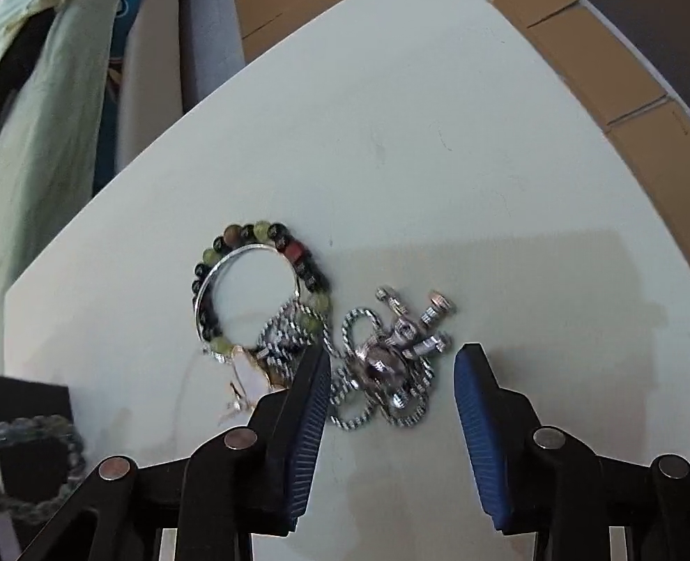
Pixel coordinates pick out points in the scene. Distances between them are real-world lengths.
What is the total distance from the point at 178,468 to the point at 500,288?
3.99 inches

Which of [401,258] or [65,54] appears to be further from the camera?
[65,54]

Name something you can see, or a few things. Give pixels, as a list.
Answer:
- multicoloured bead bracelet [256,272]
- silver chain [388,362]

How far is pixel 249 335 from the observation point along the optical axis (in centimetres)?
16.8

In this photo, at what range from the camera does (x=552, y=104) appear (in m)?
0.127

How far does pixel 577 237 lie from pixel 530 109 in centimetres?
4.9

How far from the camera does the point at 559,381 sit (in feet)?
0.363

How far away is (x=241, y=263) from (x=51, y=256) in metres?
0.205

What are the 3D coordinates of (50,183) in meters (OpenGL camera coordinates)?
(-0.359, 0.107, -0.420)

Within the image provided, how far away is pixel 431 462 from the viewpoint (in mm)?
124

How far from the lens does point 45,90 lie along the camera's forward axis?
462 millimetres

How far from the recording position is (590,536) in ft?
0.167

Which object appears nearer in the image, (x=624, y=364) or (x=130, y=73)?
(x=624, y=364)

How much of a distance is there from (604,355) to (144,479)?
0.120 meters

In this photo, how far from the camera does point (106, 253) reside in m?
0.232

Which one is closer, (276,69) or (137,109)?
(276,69)

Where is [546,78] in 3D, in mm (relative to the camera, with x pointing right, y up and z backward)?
(71, 72, -129)

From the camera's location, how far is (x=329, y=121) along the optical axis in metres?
0.172
